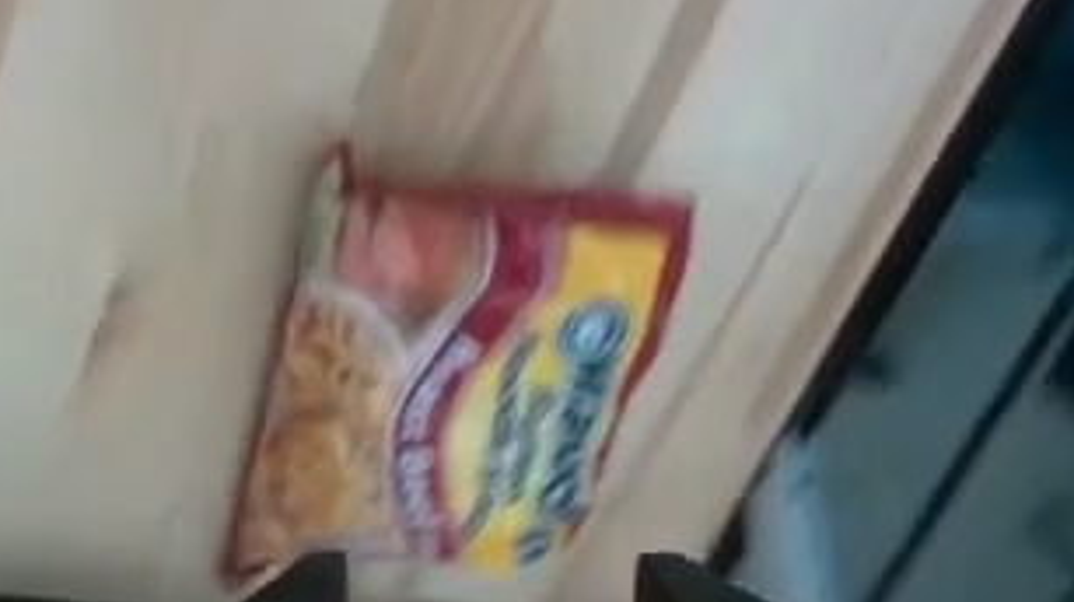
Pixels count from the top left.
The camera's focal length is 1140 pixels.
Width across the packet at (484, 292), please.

10.1 cm.

